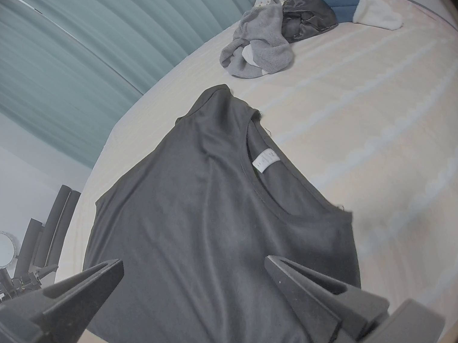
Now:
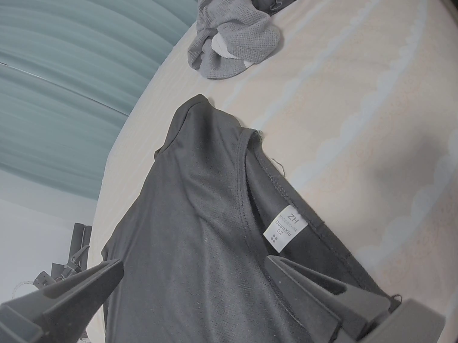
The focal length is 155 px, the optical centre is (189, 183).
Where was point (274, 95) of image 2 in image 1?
[276, 95]
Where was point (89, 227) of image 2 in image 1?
[76, 191]
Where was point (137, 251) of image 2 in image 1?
[142, 192]
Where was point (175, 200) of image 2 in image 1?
[189, 150]
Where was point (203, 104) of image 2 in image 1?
[226, 91]
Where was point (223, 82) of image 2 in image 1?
[243, 81]
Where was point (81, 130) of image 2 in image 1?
[94, 95]
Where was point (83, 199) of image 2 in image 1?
[76, 164]
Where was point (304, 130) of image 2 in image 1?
[288, 116]
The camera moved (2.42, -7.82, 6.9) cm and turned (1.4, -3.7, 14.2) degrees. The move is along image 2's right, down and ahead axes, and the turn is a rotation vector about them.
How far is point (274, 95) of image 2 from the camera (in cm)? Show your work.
Same point in image 1: (276, 95)
Lens distortion: too large to triangulate
Estimated depth ≈ 14.8 cm
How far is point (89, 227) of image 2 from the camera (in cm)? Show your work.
Same point in image 1: (76, 191)
Lens distortion: too large to triangulate
Estimated depth ≈ 204.3 cm
